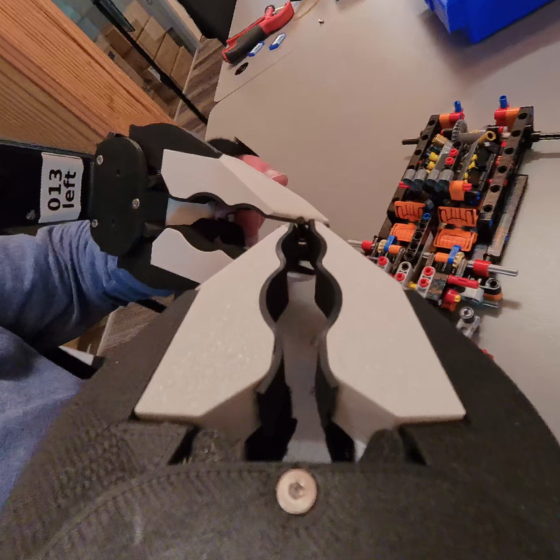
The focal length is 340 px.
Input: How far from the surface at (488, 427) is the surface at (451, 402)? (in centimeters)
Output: 0.7 cm
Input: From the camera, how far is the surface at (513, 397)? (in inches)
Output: 2.6 in
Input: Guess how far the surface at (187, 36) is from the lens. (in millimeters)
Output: 3773 mm
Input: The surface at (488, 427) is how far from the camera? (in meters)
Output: 0.061 m
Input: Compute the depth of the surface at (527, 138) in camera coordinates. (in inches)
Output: 8.7 in
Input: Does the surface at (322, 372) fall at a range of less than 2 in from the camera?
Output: no
